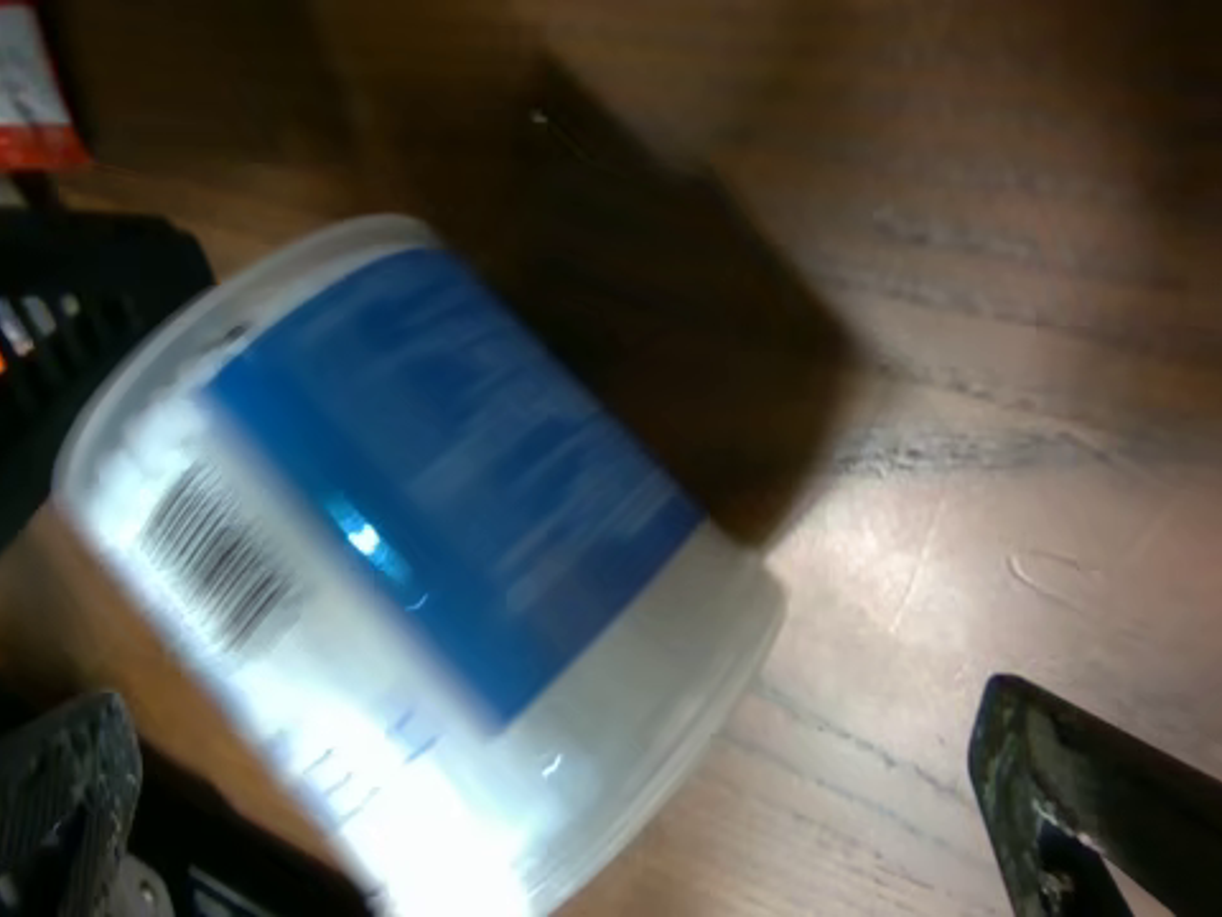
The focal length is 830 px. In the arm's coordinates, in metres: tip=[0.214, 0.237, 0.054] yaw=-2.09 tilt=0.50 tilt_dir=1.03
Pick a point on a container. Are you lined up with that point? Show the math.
Container: at (454, 599)
Going straight down, the gripper lands at: (581, 700)
Gap right in the image ≈ -0.016 m
Gap up in the image ≈ 0.012 m
Image right, in the arm's axes = (cos(yaw), sin(yaw)) = (cos(-2.09), sin(-2.09)) = (-0.496, -0.868)
Image up, in the arm's axes = (-sin(yaw), cos(yaw)) = (0.868, -0.496)
Move = gap right × image right + gap up × image up = -0.016 × (-0.496, -0.868) + 0.012 × (0.868, -0.496) = (0.018, 0.008) m
Target = tip + move = (0.214, 0.237) + (0.018, 0.008) = (0.232, 0.245) m
Length of the move = √(0.018² + 0.008²) = 0.01970 m
Lined up (within 0.02 m)? 0.01970 < 0.02, so yes
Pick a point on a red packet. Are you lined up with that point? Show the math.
Red packet: at (1, 90)
Going straight down, the gripper lands at: (581, 700)
Gap right in the image ≈ -0.174 m
Gap up in the image ≈ 0.070 m
Image right, in the arm's axes = (cos(yaw), sin(yaw)) = (cos(-2.09), sin(-2.09)) = (-0.496, -0.868)
Image up, in the arm's axes = (-sin(yaw), cos(yaw)) = (0.868, -0.496)
Move = gap right × image right + gap up × image up = -0.174 × (-0.496, -0.868) + 0.070 × (0.868, -0.496) = (0.147, 0.116) m
Target = tip + move = (0.214, 0.237) + (0.147, 0.116) = (0.361, 0.353) m
Length of the move = √(0.147² + 0.116²) = 0.187 m
Lined up (within 0.02 m)? 0.187 ≥ 0.02, so no
